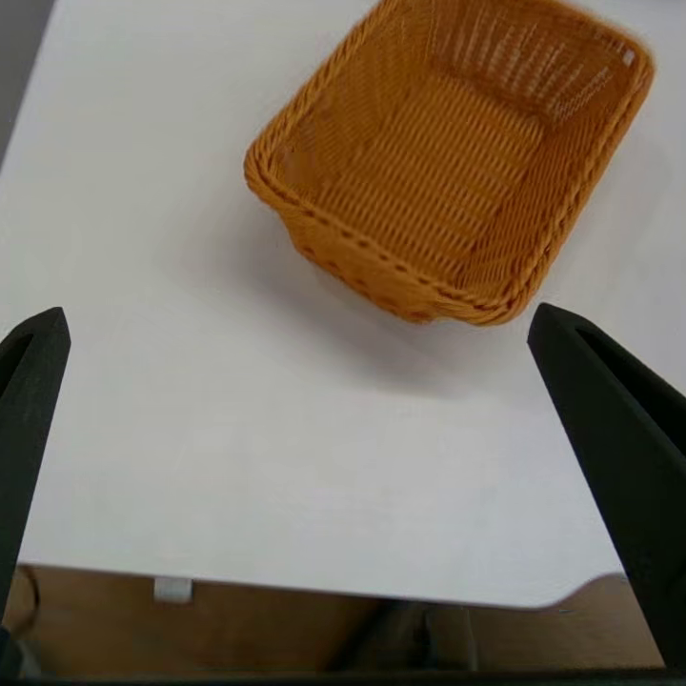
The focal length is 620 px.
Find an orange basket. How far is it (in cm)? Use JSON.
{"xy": [430, 158], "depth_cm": 48.8}
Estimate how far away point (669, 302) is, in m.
0.465
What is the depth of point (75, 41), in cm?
51.8
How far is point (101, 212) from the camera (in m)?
0.456
